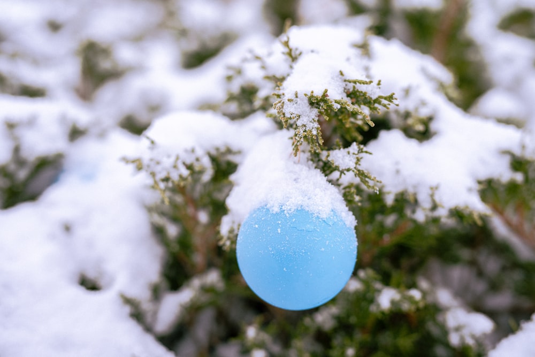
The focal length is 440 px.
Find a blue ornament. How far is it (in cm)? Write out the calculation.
Location: (296, 257)
Edge pixels: (236, 249), (353, 264)
Size in pixels = sqrt((353 - 236)^2 + (264 - 249)^2) = 118 px
True size ≈ 6.9 cm
Depth = focal length * true size / size in pixels = 440 * 6.9 / 118 = 25.7 cm
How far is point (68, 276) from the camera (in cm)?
36.7
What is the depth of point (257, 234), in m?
0.256
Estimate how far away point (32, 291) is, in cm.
34.3
